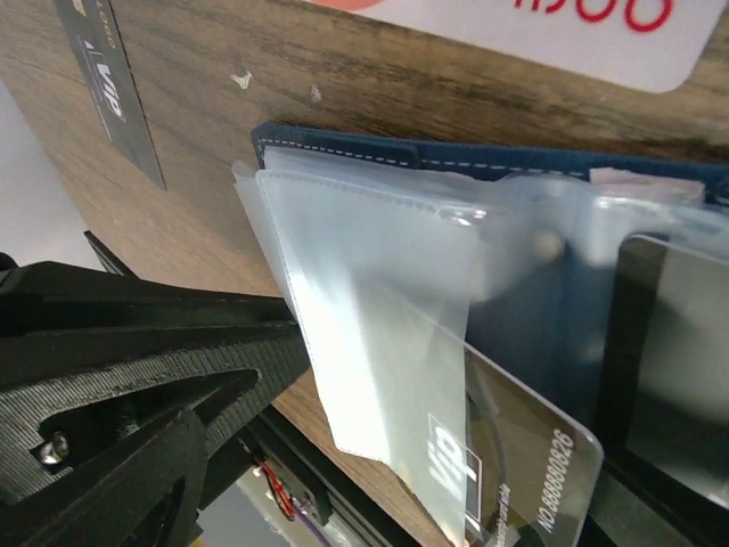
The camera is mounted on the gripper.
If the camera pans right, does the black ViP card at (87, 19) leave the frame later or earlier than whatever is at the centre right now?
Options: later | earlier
earlier
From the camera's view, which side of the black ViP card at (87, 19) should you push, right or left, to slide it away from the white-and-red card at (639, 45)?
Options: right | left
right
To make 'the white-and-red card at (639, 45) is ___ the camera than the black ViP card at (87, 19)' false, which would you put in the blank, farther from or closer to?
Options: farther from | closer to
farther from
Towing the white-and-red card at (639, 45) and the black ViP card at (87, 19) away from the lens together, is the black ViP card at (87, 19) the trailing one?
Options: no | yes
no
